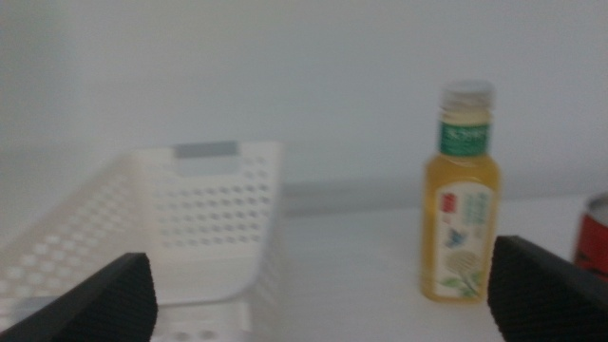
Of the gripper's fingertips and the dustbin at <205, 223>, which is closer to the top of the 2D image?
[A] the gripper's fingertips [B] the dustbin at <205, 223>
[B] the dustbin at <205, 223>
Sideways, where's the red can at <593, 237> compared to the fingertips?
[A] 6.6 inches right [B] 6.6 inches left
[A] 6.6 inches right
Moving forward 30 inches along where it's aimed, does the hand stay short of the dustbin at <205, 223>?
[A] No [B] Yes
[A] No
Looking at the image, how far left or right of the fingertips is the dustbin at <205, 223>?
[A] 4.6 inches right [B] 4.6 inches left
[B] 4.6 inches left
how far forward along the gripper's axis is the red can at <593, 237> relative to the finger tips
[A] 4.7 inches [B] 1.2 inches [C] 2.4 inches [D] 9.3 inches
[A] 4.7 inches
